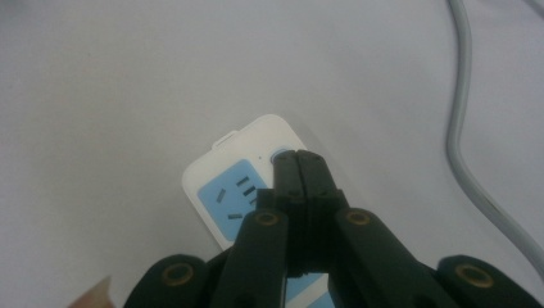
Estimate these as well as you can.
Question: Is it more than 0.41 m from the camera to pixel <146, 23>?
Answer: no

Question: Depth estimate for the power strip at <240, 186>, please. [m]
Answer: roughly 0.155 m

Question: How far from the power strip at <240, 186> is pixel <41, 131>? [m]
Answer: roughly 0.145 m

Question: Please report the distance between the lens and pixel <362, 112>. [m]
Answer: roughly 0.194 m

Question: Based on this photo, what's the distance between pixel <182, 54> and pixel <146, 23>? [m]
Answer: roughly 0.037 m

Question: Estimate the camera's range to pixel <280, 163>. [m]
Answer: roughly 0.113 m

